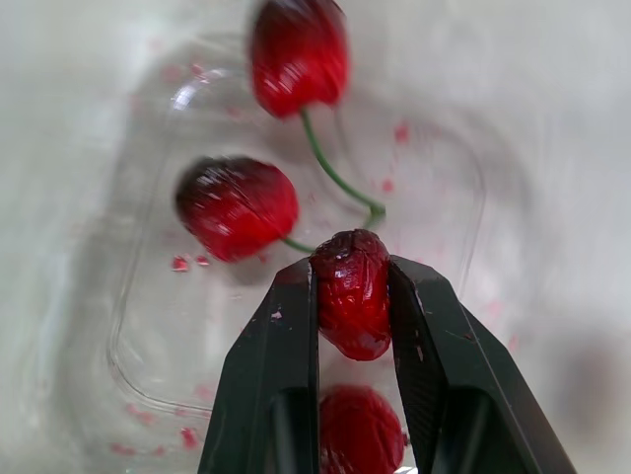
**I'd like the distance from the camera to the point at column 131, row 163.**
About 0.106 m.

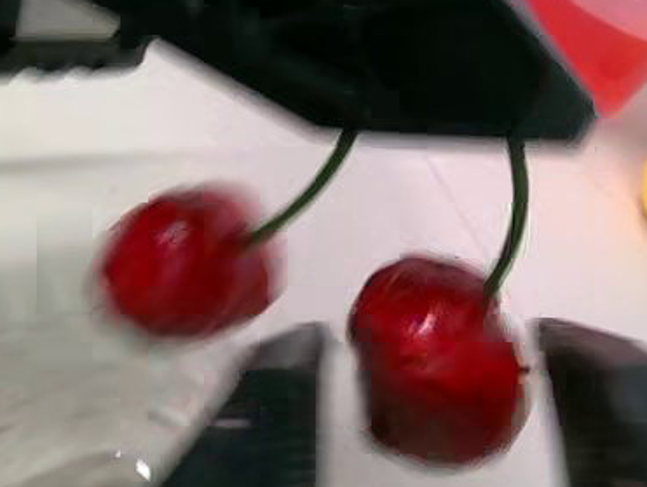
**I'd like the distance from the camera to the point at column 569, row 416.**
About 0.084 m.

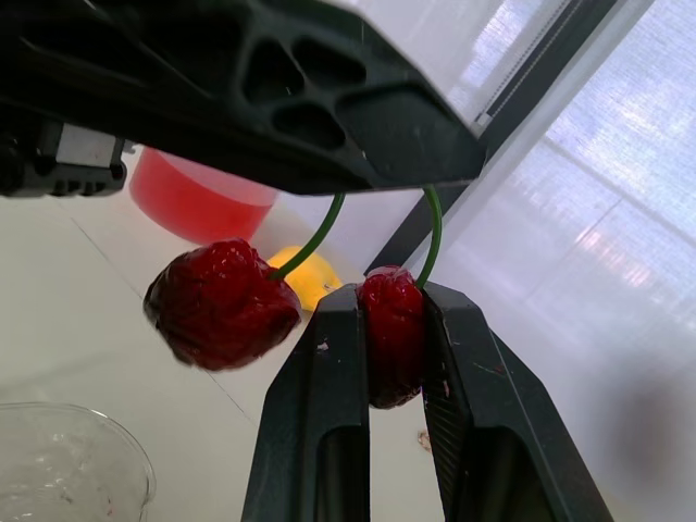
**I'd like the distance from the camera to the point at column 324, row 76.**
About 0.064 m.

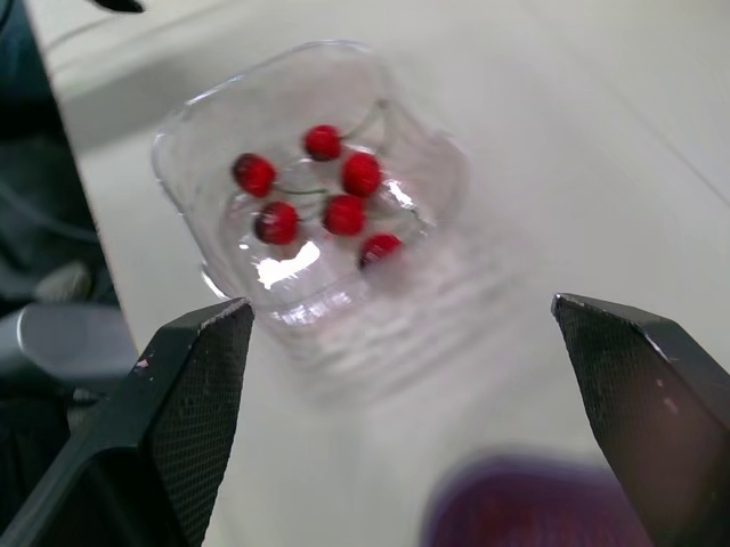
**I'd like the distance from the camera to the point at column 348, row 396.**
About 0.264 m.

